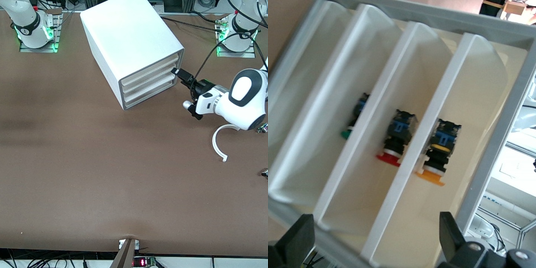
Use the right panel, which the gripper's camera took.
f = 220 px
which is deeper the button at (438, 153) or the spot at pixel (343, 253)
the button at (438, 153)

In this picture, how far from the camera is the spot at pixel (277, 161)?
238 mm

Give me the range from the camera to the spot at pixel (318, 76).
291 mm

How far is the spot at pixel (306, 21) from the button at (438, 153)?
246 mm

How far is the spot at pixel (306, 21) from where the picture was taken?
284 mm

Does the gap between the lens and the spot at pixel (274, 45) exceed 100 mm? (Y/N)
Y

